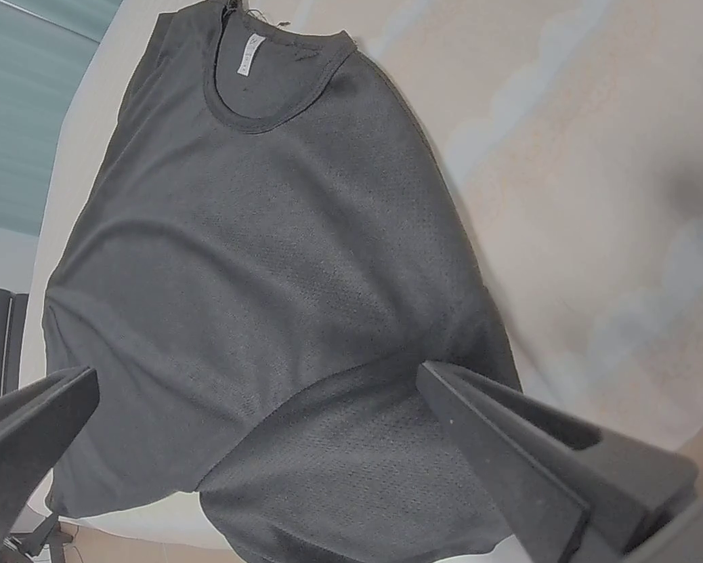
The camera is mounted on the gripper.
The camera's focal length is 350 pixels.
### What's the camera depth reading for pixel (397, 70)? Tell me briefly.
146 mm, roughly.

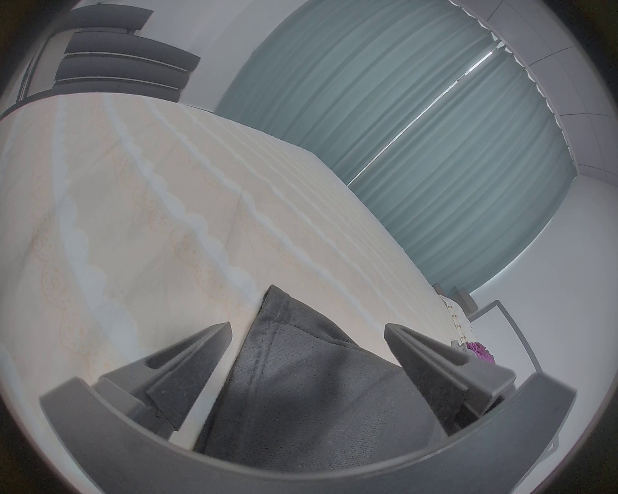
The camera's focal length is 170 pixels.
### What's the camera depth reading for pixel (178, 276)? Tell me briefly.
81 mm, roughly.

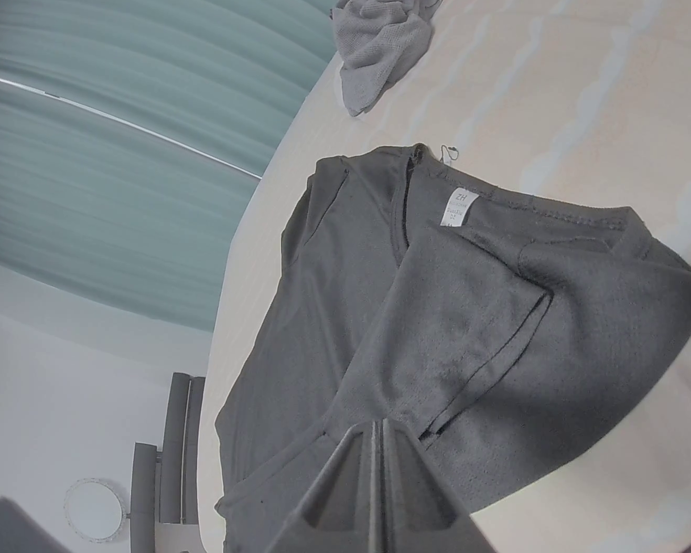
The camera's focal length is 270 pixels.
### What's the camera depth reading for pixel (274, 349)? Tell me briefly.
347 mm, roughly.

